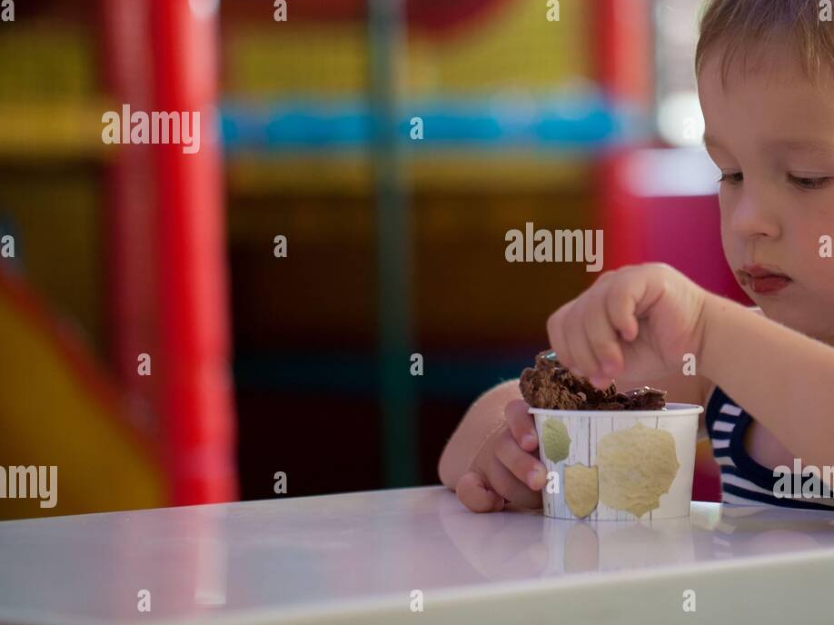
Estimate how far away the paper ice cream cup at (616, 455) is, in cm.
151.5
